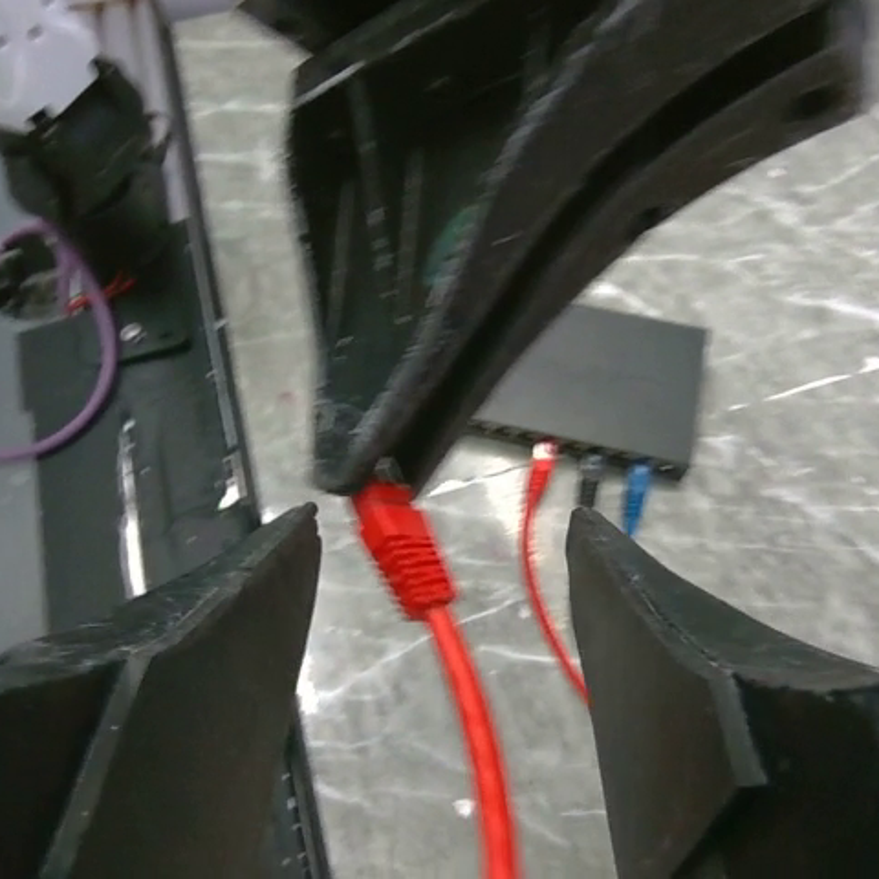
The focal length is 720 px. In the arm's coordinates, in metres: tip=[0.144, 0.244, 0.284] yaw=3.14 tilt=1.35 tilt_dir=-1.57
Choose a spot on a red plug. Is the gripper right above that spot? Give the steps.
Red plug: pixel (407, 550)
Spot straight below the gripper: (440, 525)
Offset right in the picture ≈ -0.005 m
Offset up in the picture ≈ -0.008 m
Picture right, in the arm's axes = (cos(yaw), sin(yaw)) = (cos(3.14), sin(3.14)) = (-1.000, 0.002)
Picture up, in the arm's axes = (-sin(yaw), cos(yaw)) = (-0.002, -1.000)
Move = offset right · picture right + offset up · picture up = -0.005 · (-1.000, 0.002) + (-0.008) · (-0.002, -1.000) = (0.005, 0.008) m
New position = tip + move = (0.144, 0.244) + (0.005, 0.008) = (0.149, 0.252) m
Distance to move = √(0.005² + 0.008²) = 0.009 m
Lined up (within 0.02 m)? 0.009 < 0.02, so yes
